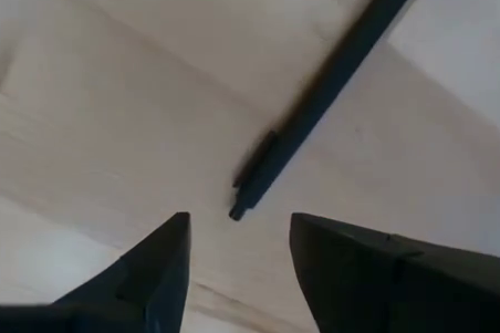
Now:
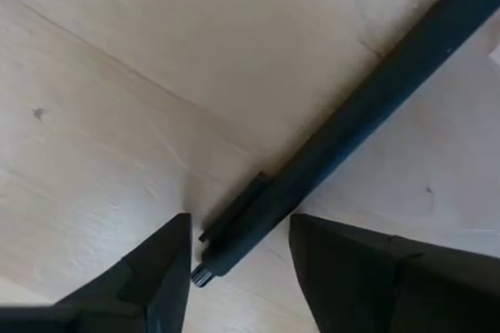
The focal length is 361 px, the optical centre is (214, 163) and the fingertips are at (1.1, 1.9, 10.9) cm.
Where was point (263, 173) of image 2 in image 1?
[272, 131]
